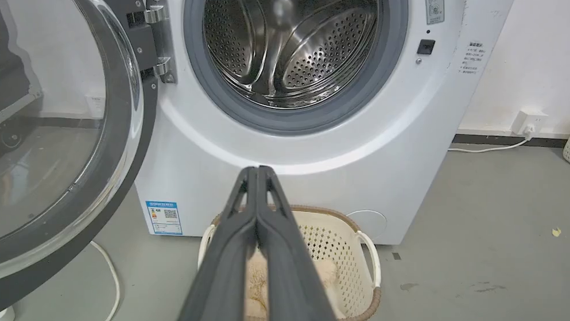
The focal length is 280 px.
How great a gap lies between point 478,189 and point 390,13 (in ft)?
2.56

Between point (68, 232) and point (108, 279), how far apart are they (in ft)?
1.32

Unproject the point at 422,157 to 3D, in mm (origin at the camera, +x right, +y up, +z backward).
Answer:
(256, 6, -540)

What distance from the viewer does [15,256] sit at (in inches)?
8.87

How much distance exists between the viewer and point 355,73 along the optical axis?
495mm

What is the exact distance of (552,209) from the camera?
880 mm

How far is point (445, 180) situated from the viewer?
0.98m

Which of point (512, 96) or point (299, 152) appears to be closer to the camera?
point (299, 152)

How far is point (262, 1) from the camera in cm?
71.9

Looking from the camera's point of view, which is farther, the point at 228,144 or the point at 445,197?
the point at 445,197

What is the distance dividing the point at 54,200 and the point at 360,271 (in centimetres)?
48.8

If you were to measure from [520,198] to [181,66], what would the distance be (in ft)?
3.49

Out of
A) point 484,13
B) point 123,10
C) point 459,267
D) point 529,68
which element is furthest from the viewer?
point 529,68

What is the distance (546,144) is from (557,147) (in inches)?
2.13

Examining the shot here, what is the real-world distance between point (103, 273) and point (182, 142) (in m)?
0.37

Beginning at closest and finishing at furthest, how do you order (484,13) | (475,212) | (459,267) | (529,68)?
1. (484,13)
2. (459,267)
3. (475,212)
4. (529,68)

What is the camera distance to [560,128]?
45.40 inches

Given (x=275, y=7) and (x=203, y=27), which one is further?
(x=275, y=7)

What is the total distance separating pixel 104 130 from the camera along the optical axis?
0.34 metres

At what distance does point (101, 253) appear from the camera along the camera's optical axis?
634 mm

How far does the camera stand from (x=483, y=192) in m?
0.93

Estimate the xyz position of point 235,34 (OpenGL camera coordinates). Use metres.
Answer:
(-0.133, 0.339, -0.741)

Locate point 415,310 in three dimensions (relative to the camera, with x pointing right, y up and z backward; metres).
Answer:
(0.272, -0.314, -0.600)
